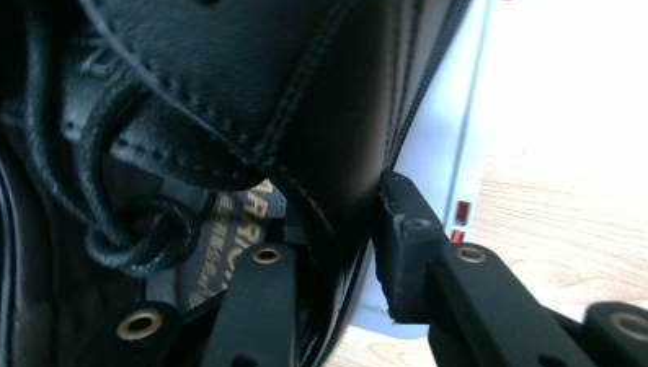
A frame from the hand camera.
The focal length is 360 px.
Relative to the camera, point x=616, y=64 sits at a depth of 25.4 cm.
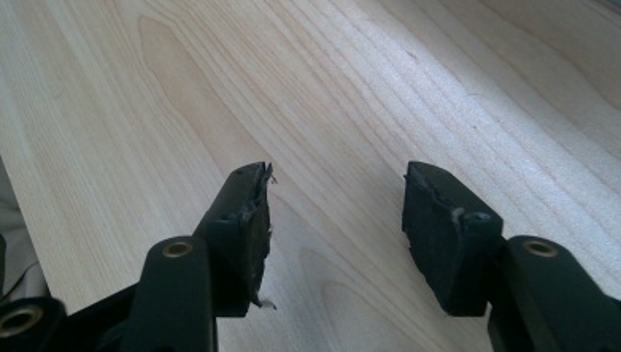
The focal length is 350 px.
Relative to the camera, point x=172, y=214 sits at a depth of 16.0 cm.
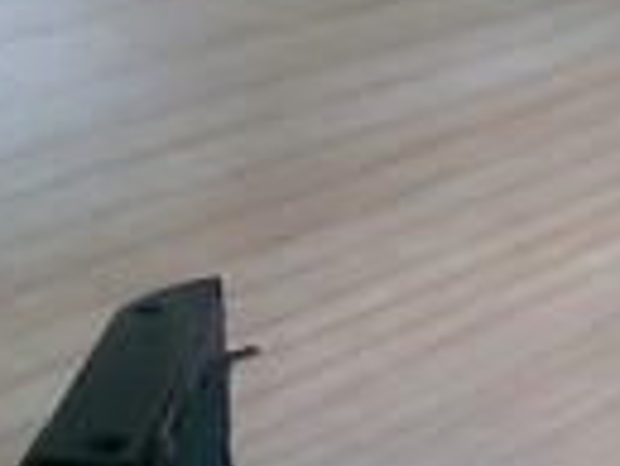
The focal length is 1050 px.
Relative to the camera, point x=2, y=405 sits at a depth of 13.3 cm.
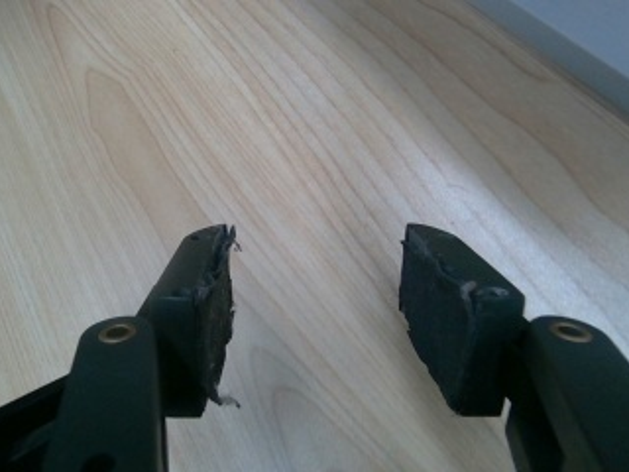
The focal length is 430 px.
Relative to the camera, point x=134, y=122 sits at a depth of 18.4 cm.
